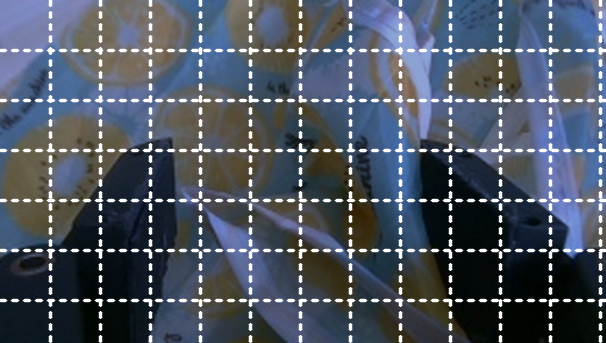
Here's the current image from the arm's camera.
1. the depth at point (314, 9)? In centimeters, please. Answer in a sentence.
It's about 22.7 cm away.
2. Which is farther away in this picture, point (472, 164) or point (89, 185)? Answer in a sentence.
Point (89, 185) lies farther out.
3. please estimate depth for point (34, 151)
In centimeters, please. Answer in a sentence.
I'd say 16.9 cm.
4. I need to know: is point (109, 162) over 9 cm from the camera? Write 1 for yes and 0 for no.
1
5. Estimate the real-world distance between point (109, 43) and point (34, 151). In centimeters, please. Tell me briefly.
Best guess: 5.7 cm.
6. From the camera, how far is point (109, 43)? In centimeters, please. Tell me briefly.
Around 19.5 cm.
